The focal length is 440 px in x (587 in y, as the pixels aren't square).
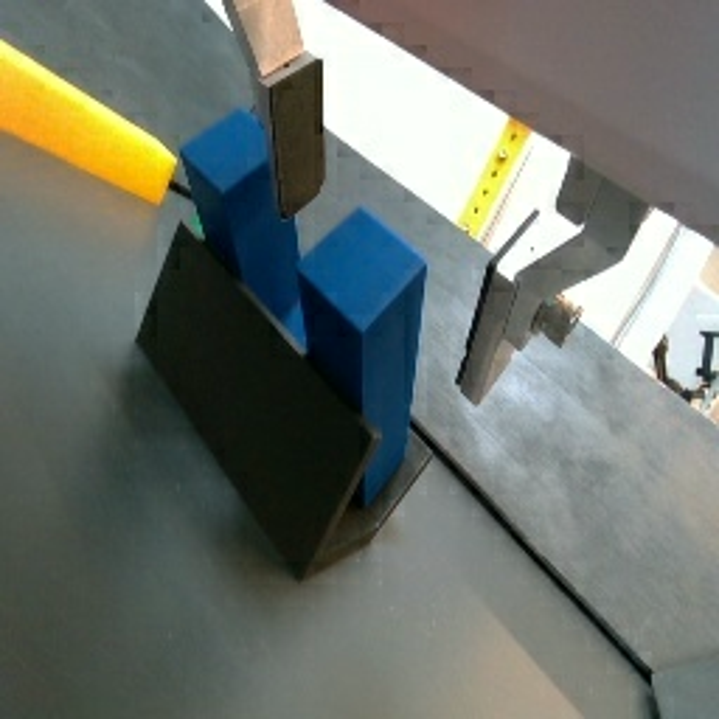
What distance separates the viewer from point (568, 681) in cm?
22.5

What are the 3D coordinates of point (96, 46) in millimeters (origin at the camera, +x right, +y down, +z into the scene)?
(-244, -228, 418)

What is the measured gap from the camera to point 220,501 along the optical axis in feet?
0.529

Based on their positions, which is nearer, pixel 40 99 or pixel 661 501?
pixel 40 99

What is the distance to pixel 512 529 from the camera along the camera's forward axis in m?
0.340

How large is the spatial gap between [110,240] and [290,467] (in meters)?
0.196

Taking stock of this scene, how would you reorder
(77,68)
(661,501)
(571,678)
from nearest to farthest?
(571,678)
(661,501)
(77,68)

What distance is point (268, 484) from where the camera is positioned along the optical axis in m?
0.164

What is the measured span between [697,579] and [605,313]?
0.955 feet

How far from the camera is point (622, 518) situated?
0.342 meters

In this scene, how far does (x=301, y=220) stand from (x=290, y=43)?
37.7cm

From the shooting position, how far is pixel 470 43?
0.224 feet

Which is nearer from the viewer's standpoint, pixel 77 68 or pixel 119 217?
pixel 119 217

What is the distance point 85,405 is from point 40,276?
0.244ft

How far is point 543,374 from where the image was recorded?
0.409m

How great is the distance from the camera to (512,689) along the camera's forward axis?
18.8 cm

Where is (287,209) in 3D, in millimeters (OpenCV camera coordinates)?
(-23, -42, 160)

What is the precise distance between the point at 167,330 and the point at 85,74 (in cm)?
32.9

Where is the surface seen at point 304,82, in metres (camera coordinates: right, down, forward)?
(-0.015, -0.067, 0.139)

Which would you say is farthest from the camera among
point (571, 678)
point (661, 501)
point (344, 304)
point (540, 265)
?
point (661, 501)

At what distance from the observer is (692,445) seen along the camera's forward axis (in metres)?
0.376

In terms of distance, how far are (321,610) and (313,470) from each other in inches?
1.42

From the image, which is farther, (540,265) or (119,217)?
(119,217)
